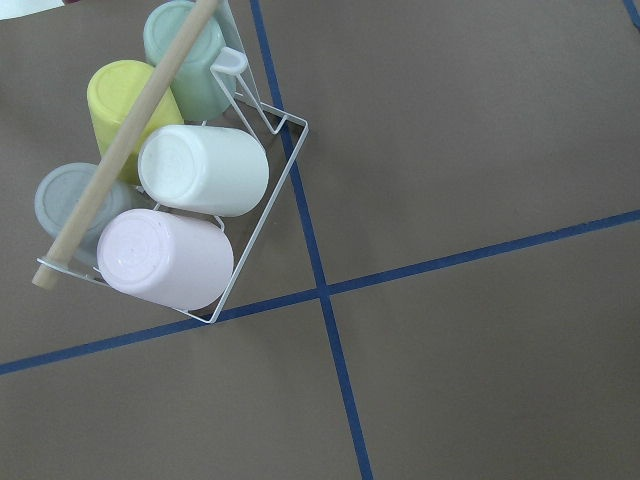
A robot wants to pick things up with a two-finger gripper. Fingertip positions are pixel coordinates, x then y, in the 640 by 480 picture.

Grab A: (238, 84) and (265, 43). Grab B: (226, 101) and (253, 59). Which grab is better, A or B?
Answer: B

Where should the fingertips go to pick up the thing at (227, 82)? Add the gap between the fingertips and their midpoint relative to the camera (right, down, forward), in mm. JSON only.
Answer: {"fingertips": [[202, 83], [263, 63]], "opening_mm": 50, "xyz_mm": [-69, -133, 366]}

